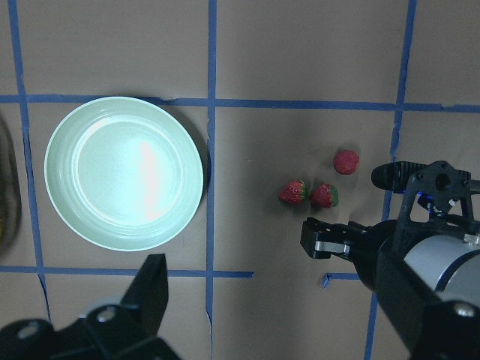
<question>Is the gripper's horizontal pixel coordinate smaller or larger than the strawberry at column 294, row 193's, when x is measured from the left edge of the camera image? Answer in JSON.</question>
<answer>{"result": "smaller"}</answer>
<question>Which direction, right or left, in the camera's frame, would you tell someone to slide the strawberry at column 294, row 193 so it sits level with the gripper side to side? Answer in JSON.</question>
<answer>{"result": "left"}</answer>
